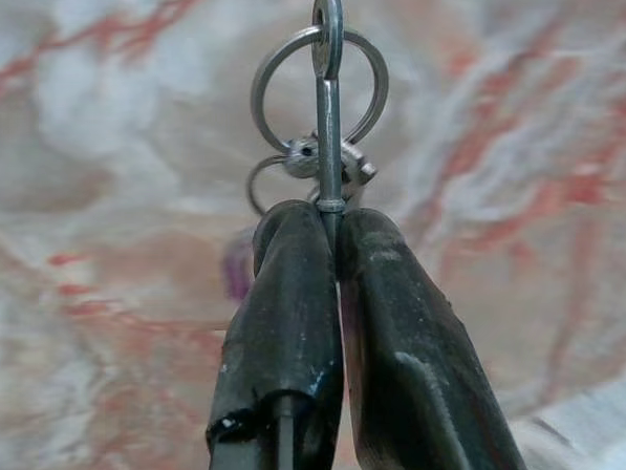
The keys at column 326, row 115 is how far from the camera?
3.7 in

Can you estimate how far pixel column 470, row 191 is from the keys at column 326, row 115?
9.8 in

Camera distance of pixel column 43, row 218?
9.0 in

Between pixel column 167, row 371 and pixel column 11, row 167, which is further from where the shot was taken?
pixel column 167, row 371

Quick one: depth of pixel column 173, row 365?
12.6 in

